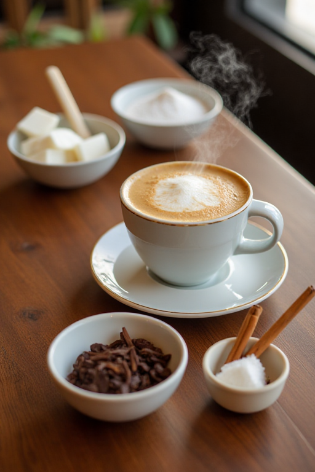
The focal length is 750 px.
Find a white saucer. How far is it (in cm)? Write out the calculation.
Pixel: (186, 300)
Opposite edges: (92, 272), (282, 281)
Span in pixels = √((282 − 92)² + (281 − 272)²) = 190 px
Actual span ≈ 15.0 cm
Distance = focal length × actual span / span in pixels = 750 × 15.0 / 190 = 59.2 cm
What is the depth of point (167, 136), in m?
0.79
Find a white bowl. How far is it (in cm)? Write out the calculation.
Pixel: (107, 335)
Opposite edges: (48, 365), (186, 362)
Span in pixels = √((186 − 48)² + (365 − 362)²) = 138 px
Actual span ≈ 9.2 cm
Distance = focal length × actual span / span in pixels = 750 × 9.2 / 138 = 50.0 cm
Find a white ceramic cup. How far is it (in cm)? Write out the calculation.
Pixel: (196, 239)
Opposite edges: (132, 243), (281, 233)
Span in pixels = √((281 − 132)² + (243 − 233)²) = 149 px
Actual span ≈ 11.3 cm
Distance = focal length × actual span / span in pixels = 750 × 11.3 / 149 = 56.9 cm
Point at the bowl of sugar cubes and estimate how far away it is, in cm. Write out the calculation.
Pixel: (65, 142)
Opposite edges: (15, 128), (119, 155)
Span in pixels = √((119 − 15)² + (155 − 128)²) = 107 px
Actual span ≈ 10.8 cm
Distance = focal length × actual span / span in pixels = 750 × 10.8 / 107 = 75.7 cm
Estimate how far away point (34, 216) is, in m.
0.72
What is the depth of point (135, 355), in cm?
50.1
